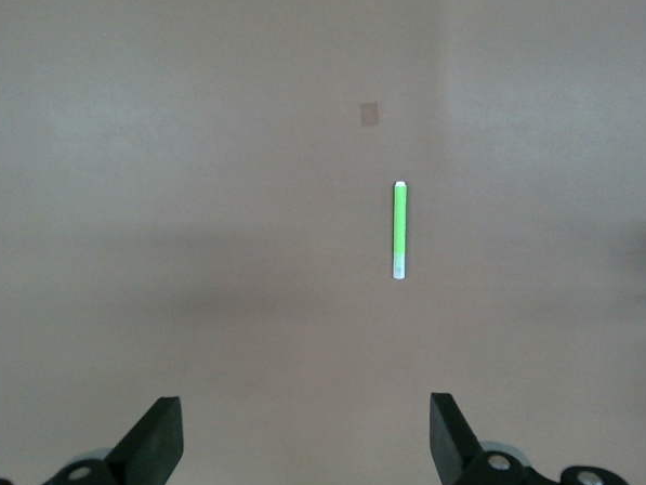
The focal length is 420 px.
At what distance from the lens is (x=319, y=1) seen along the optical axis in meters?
0.534

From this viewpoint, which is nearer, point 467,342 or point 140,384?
point 467,342

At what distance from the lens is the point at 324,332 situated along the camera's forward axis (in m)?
0.608

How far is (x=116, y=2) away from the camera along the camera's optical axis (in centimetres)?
56.0

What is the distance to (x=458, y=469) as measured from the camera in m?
0.114

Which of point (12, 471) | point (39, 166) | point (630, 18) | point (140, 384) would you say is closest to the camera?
point (630, 18)

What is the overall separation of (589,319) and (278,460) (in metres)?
0.503

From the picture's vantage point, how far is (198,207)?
596 millimetres

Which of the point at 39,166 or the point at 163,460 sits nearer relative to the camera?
the point at 163,460

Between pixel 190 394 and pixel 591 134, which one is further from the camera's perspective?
pixel 190 394

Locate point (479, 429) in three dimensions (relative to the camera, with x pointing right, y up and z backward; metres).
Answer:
(0.232, -0.276, -0.609)

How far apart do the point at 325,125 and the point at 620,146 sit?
1.263ft

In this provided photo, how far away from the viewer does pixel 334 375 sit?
617 mm

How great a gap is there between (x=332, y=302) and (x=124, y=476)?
0.491 m

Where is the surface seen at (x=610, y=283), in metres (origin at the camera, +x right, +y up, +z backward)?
(0.393, -0.055, -0.557)

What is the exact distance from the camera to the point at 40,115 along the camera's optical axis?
59.5 centimetres

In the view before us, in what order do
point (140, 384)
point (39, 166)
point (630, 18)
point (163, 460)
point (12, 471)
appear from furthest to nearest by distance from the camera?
point (12, 471) → point (140, 384) → point (39, 166) → point (630, 18) → point (163, 460)

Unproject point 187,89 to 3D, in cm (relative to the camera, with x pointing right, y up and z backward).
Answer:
(-18.2, 20.7, -57.0)

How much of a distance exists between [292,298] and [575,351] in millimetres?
407

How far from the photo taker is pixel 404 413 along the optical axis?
0.617 metres

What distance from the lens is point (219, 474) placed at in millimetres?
665

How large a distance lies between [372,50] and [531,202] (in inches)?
11.43

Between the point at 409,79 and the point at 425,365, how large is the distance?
396mm
